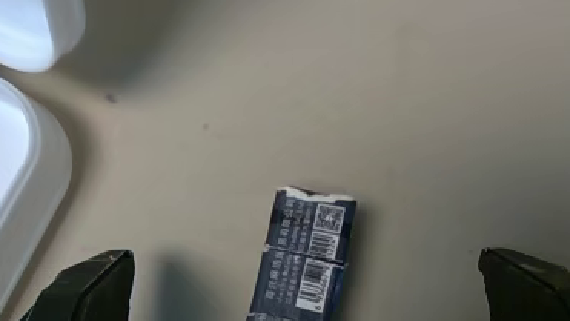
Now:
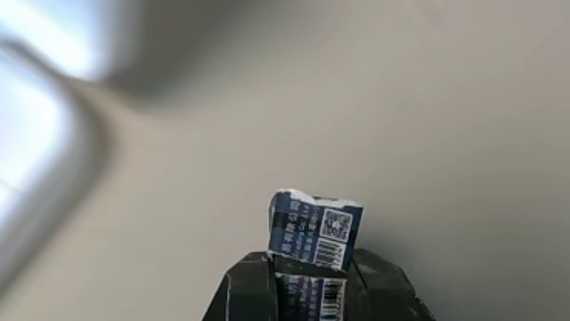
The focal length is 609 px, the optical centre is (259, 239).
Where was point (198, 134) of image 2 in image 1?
[186, 113]
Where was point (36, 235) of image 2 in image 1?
[24, 264]
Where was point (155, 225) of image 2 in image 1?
[157, 225]
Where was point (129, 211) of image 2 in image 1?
[124, 215]
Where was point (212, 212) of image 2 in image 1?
[219, 199]
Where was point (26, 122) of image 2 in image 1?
out of view
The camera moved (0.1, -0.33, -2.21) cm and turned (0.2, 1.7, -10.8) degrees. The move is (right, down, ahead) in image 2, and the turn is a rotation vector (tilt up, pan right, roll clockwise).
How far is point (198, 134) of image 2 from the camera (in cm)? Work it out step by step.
Same point in image 1: (186, 113)
Lens distortion: small
Corrected for the turn = (186, 113) rotated by (-0.2, -1.7, 10.8) degrees = (193, 102)
Parallax in y = 102 - 134 = -32 px
Pixels from centre = 102 - 239 = -137 px
Depth = (focal length * move down - pixels from centre * move ahead) / parallax = (609 * (-0.33) - (-137) * (-2.21)) / (-32) = (-200.97 - 302.77) / (-32) = -503.74 / (-32) = 15.7 cm
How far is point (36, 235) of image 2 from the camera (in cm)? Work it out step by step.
Same point in image 1: (24, 264)
Lens distortion: small
Corrected for the turn = (24, 264) rotated by (-0.2, -1.7, 10.8) degrees = (2, 220)
Parallax in x = 2 - 36 = -34 px
Pixels from centre = 2 - 259 = -257 px
Depth = (focal length * move right - pixels from centre * move ahead) / parallax = (609 * 0.1 - (-257) * (-2.21)) / (-34) = (60.9 - 567.97) / (-34) = -507.07 / (-34) = 14.9 cm
